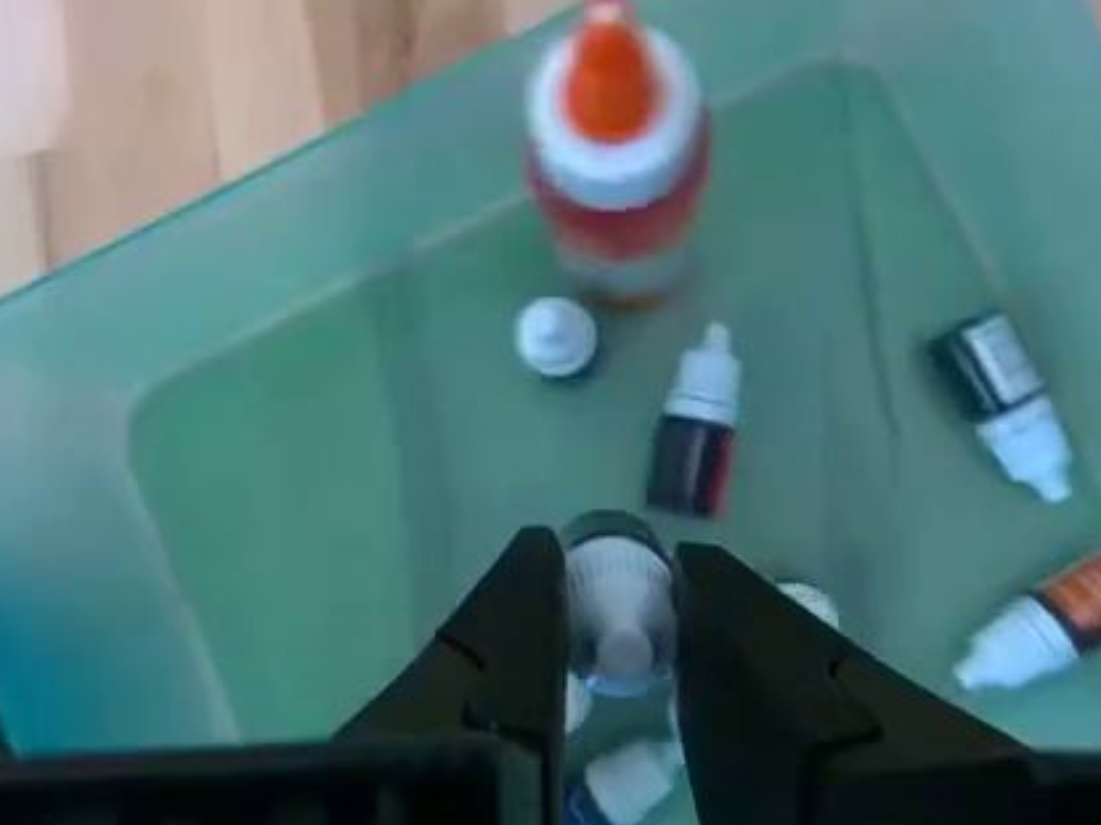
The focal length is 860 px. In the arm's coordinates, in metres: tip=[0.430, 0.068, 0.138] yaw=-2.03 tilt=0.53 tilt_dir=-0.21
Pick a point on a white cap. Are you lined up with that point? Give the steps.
White cap: at (555, 324)
Going straight down, the gripper lands at: (627, 573)
Error right in the picture ≈ -0.024 m
Error up in the picture ≈ 0.064 m
Picture right, in the arm's axes = (cos(yaw), sin(yaw)) = (cos(-2.03), sin(-2.03)) = (-0.443, -0.896)
Picture up, in the arm's axes = (-sin(yaw), cos(yaw)) = (0.896, -0.443)
Move = error right · picture right + error up · picture up = -0.024 · (-0.443, -0.896) + 0.064 · (0.896, -0.443) = (0.068, -0.007) m
Target = tip + move = (0.430, 0.068) + (0.068, -0.007) = (0.498, 0.061) m
Length of the move = √(0.068² + (-0.007)²) = 0.068 m
Lined up (within 0.02 m)? 0.068 ≥ 0.02, so no
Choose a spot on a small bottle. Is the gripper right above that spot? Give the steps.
Small bottle: at (1099, 598)
Going straight down, the gripper lands at: (627, 573)
Error right in the picture ≈ 0.106 m
Error up in the picture ≈ -0.007 m
Picture right, in the arm's axes = (cos(yaw), sin(yaw)) = (cos(-2.03), sin(-2.03)) = (-0.443, -0.896)
Picture up, in the arm's axes = (-sin(yaw), cos(yaw)) = (0.896, -0.443)
Move = error right · picture right + error up · picture up = 0.106 · (-0.443, -0.896) + (-0.007) · (0.896, -0.443) = (-0.053, -0.092) m
Target = tip + move = (0.430, 0.068) + (-0.053, -0.092) = (0.377, -0.024) m
Length of the move = √((-0.053)² + (-0.092)²) = 0.106 m
Lined up (within 0.02 m)? 0.106 ≥ 0.02, so no
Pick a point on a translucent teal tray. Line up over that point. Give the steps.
Translucent teal tray: at (232, 439)
Going straight down, the gripper lands at: (627, 573)
Error right in the picture ≈ -0.119 m
Error up in the picture ≈ 0.037 m
Picture right, in the arm's axes = (cos(yaw), sin(yaw)) = (cos(-2.03), sin(-2.03)) = (-0.443, -0.896)
Picture up, in the arm's axes = (-sin(yaw), cos(yaw)) = (0.896, -0.443)
Move = error right · picture right + error up · picture up = -0.119 · (-0.443, -0.896) + 0.037 · (0.896, -0.443) = (0.086, 0.090) m
Target = tip + move = (0.430, 0.068) + (0.086, 0.090) = (0.516, 0.158) m
Length of the move = √(0.086² + 0.090²) = 0.124 m
Lined up before the move (within 0.02 m)? 0.124 ≥ 0.02, so no
